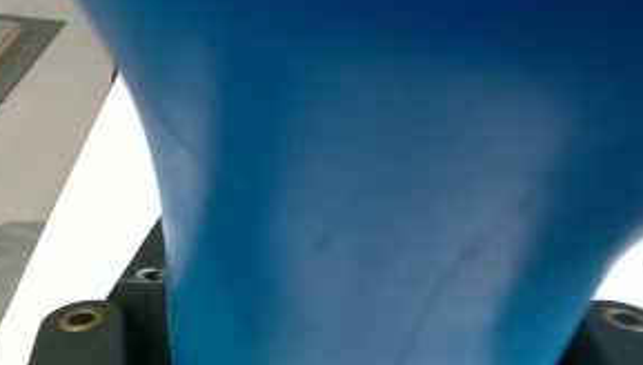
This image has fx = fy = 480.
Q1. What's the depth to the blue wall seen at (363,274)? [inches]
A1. 2.1 inches

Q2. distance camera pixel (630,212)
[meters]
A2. 0.053 meters

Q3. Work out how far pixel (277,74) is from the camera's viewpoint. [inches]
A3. 1.7 inches

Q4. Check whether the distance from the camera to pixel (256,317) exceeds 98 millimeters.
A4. No

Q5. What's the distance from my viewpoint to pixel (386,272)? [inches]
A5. 2.1 inches

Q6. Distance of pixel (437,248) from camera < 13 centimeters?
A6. Yes

